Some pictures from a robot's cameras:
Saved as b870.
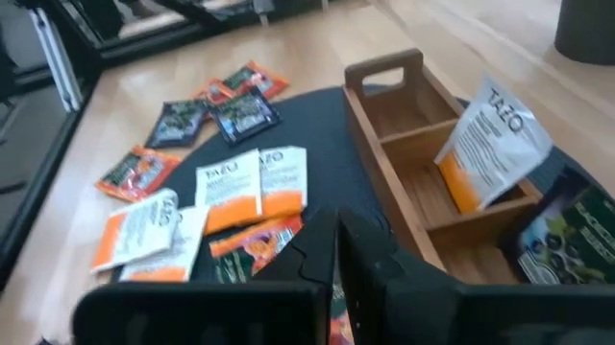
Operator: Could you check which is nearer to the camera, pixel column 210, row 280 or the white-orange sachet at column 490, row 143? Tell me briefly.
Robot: The white-orange sachet at column 490, row 143 is in front.
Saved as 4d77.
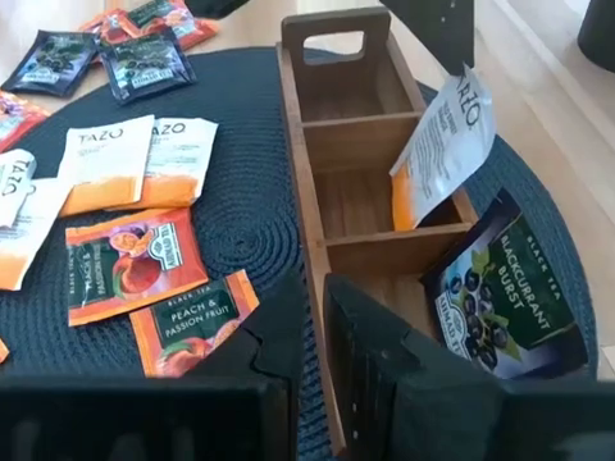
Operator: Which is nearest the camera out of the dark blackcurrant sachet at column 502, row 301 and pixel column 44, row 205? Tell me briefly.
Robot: Should be the dark blackcurrant sachet at column 502, row 301.
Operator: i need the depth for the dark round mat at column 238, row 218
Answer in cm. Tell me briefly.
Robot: The camera is 25.5 cm from the dark round mat at column 238, row 218.
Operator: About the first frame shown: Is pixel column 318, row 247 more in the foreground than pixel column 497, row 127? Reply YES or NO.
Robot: YES
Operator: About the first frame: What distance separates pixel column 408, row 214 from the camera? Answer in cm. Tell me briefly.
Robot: Pixel column 408, row 214 sits about 18.8 cm away.
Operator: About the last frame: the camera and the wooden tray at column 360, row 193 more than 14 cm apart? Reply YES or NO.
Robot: YES
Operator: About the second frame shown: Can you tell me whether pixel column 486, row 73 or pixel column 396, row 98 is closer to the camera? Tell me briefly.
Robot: Should be pixel column 396, row 98.
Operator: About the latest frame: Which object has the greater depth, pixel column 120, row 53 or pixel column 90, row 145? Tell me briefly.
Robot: It's pixel column 120, row 53.
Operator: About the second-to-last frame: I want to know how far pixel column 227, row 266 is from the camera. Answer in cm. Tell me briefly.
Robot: Pixel column 227, row 266 sits about 23.8 cm away.
